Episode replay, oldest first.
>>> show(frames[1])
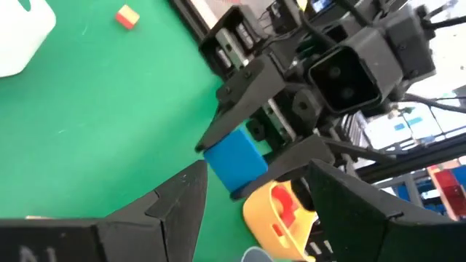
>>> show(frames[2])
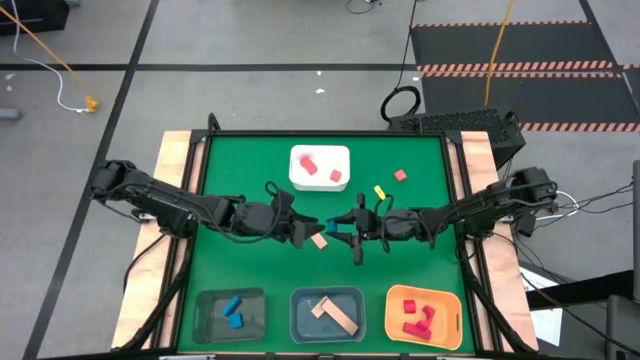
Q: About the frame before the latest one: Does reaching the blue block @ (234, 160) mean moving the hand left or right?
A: left
